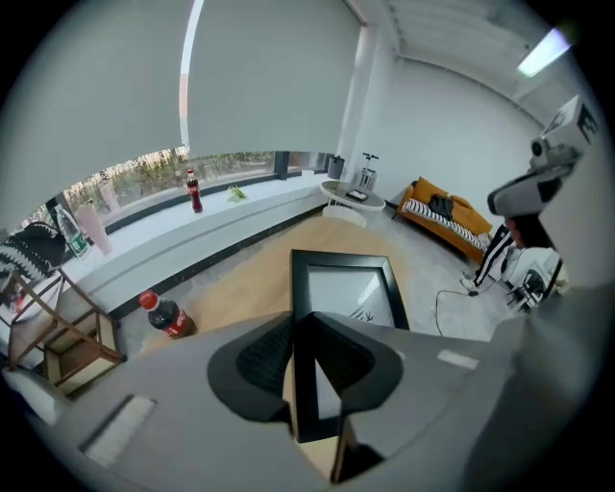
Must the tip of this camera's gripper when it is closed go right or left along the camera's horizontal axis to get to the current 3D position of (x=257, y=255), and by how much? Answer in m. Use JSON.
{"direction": "left", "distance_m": 0.171}

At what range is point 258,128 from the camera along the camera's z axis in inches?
33.25

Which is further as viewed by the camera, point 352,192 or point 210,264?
point 352,192

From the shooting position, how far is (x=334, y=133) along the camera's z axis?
1.496 m

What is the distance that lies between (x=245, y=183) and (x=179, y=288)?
3.102 feet

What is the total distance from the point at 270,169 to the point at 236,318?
1.408 metres

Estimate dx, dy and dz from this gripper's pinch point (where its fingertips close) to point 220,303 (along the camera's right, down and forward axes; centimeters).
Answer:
(-22.7, 10.1, 22.1)

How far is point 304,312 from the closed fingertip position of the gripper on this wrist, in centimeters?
1.7

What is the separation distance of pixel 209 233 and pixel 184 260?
23.5 centimetres

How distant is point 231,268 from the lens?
0.982 m

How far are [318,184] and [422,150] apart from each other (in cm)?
209.0

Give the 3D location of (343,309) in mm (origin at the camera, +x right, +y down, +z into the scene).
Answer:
(38, 64, 131)

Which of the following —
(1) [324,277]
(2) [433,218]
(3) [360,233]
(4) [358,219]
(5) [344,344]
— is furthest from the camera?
(2) [433,218]

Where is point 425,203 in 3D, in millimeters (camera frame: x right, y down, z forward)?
(1978, -669, 1934)

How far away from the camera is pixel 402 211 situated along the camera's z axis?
74.72 inches

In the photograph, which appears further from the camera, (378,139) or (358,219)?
(378,139)

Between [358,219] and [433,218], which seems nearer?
[358,219]

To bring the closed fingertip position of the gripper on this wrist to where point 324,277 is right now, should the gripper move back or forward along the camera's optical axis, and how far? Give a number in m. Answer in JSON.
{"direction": "forward", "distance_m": 0.033}

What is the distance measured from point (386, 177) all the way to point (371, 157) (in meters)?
0.836

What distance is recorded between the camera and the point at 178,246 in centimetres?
67.2

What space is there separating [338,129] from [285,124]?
90.2 centimetres

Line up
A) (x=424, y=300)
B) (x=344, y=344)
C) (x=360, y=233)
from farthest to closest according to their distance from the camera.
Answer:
1. (x=424, y=300)
2. (x=360, y=233)
3. (x=344, y=344)

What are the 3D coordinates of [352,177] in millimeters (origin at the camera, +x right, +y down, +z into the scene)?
(738, -1039, 2081)

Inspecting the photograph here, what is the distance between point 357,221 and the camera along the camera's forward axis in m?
1.399

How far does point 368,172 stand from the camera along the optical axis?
1.967m

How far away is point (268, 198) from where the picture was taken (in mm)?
1031

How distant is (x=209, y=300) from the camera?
1.080ft
